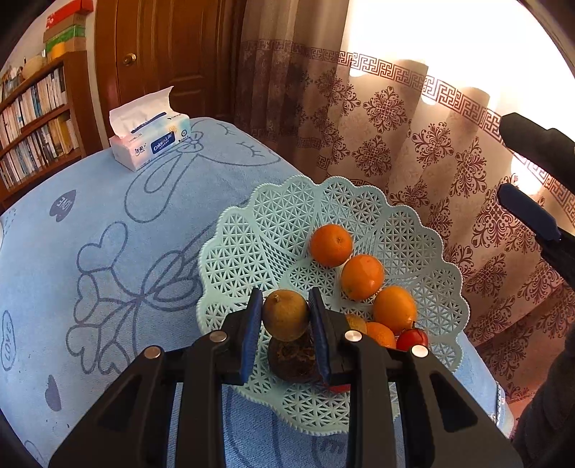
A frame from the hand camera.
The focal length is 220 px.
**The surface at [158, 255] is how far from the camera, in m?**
Approx. 0.192 metres.

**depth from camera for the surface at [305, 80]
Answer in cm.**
Approx. 70.3 centimetres.

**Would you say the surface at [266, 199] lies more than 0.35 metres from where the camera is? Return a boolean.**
False

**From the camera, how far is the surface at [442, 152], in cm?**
Approx. 39.7 centimetres.

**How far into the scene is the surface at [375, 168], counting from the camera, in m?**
Approx. 0.648 metres.

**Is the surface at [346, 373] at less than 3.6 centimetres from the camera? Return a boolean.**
False

